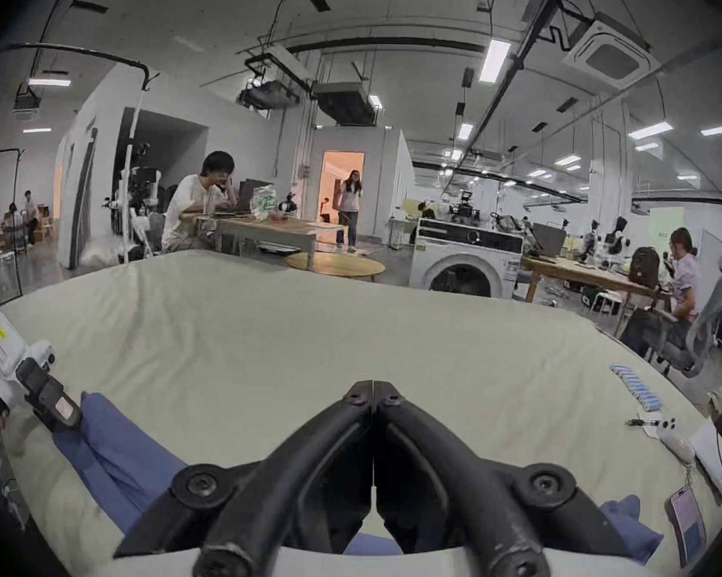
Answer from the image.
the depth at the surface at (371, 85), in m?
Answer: The camera is 5.9 metres from the surface at (371, 85).
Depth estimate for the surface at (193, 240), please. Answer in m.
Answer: 1.4 metres from the camera.
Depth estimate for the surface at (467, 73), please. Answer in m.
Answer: About 4.5 metres from the camera.
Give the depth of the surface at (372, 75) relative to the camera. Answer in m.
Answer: It's 5.4 metres away.
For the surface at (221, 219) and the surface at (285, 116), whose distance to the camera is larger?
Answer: That would be the surface at (285, 116).
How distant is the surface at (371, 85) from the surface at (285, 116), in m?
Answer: 3.0 metres
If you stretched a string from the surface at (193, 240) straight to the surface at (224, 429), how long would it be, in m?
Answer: My estimate is 1.6 metres.
